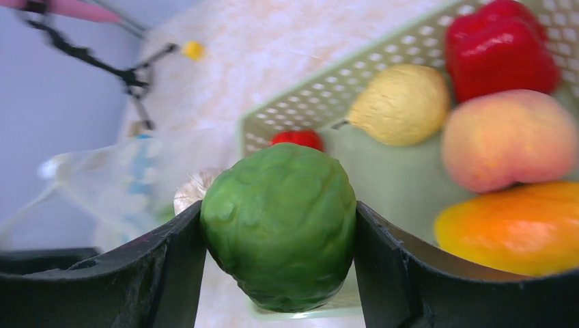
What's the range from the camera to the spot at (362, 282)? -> Depth: 0.126 metres.
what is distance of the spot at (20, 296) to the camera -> Around 0.043 metres.
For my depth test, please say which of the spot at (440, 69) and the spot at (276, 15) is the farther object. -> The spot at (276, 15) is the farther one.
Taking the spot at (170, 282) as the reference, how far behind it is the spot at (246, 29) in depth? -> About 0.431 metres.
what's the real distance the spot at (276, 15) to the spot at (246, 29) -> Somewhere around 0.069 metres.
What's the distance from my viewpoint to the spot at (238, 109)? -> 0.473 metres, roughly.
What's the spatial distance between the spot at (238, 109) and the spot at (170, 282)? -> I get 0.405 metres.
